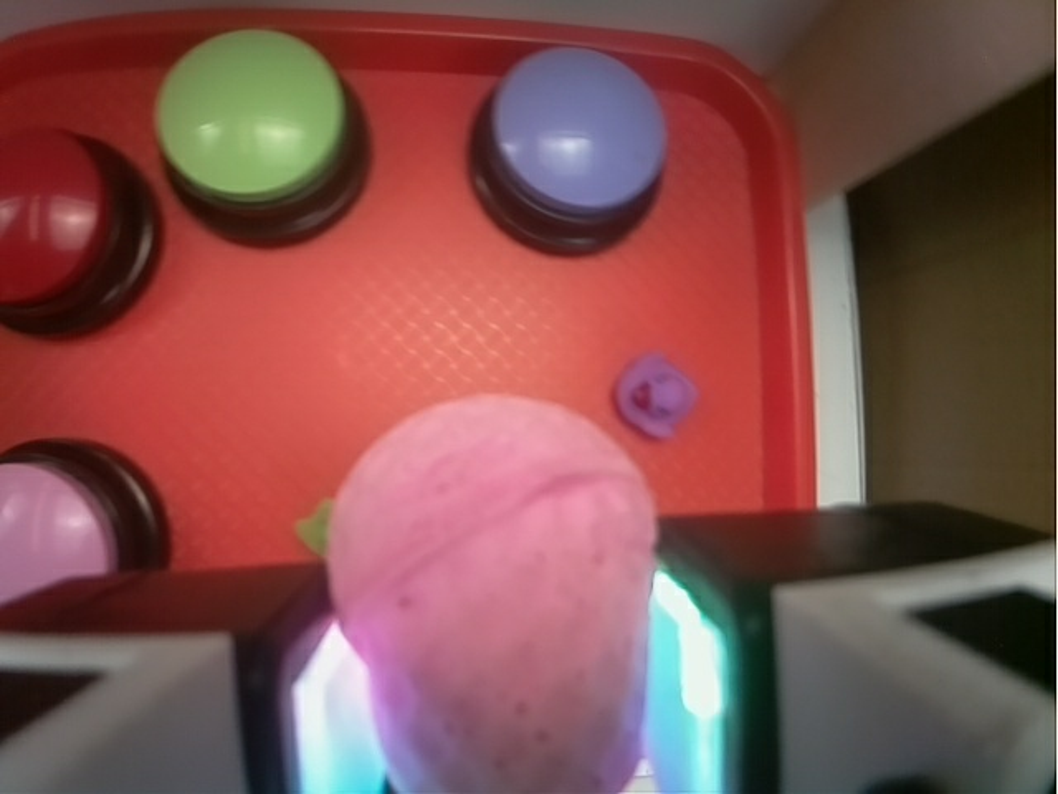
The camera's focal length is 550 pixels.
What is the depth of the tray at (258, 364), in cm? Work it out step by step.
Real size ≈ 29.3 cm
Edges: (147, 291), (801, 263)
Size in the image = √((801 - 147)² + (291 - 263)²) = 655 px
Depth = focal length · real size / size in the image = 550 · 29.3 / 655 = 24.6 cm
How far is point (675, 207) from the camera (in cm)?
25.9
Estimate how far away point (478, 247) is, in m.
0.244
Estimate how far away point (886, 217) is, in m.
0.263
